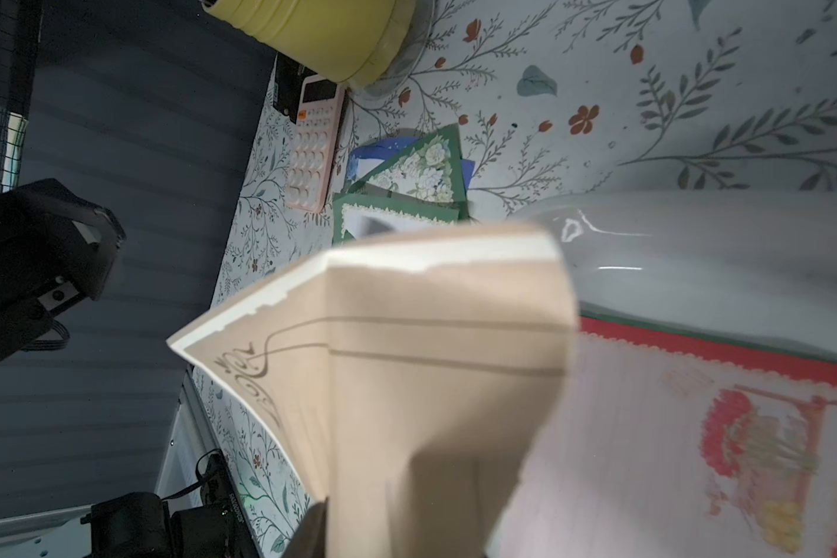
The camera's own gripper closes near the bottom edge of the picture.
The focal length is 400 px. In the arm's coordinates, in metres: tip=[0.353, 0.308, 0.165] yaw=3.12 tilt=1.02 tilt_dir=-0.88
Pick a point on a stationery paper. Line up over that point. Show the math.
Stationery paper: pixel (688, 523)
Spot straight below the gripper: (611, 465)
Gap right in the picture ≈ 0.027 m
Gap up in the picture ≈ -0.018 m
Picture right, in the arm's axes = (cos(yaw), sin(yaw)) = (cos(3.12), sin(3.12)) = (-1.000, 0.022)
Picture up, in the arm's axes = (-sin(yaw), cos(yaw)) = (-0.022, -1.000)
Move = gap right · picture right + gap up · picture up = 0.027 · (-1.000, 0.022) + (-0.018) · (-0.022, -1.000) = (-0.027, 0.019) m
New position = tip + move = (0.353, 0.308) + (-0.027, 0.019) = (0.326, 0.327) m
Length of the move = √((-0.027)² + 0.019²) = 0.033 m
Lined up before moving (within 0.02 m)? 0.033 ≥ 0.02, so no
